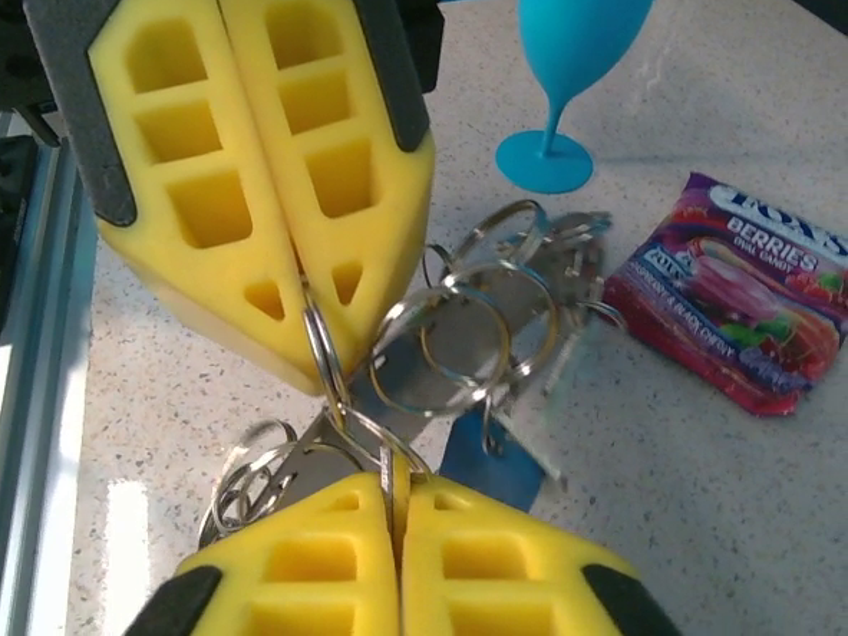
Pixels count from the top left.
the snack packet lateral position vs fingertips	19.7 cm to the right
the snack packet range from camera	32.3 cm
